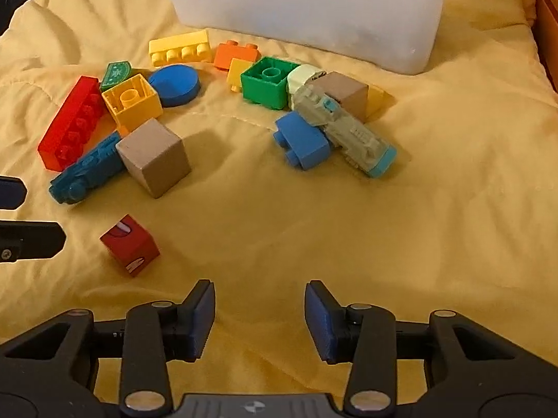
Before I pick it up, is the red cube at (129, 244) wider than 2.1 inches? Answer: no
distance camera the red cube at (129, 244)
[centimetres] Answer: roughly 17.8 centimetres
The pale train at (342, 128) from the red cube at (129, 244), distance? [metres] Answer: roughly 0.124 metres
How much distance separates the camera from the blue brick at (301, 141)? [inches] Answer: roughly 8.3 inches
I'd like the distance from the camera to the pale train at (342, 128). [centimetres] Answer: roughly 19.9 centimetres
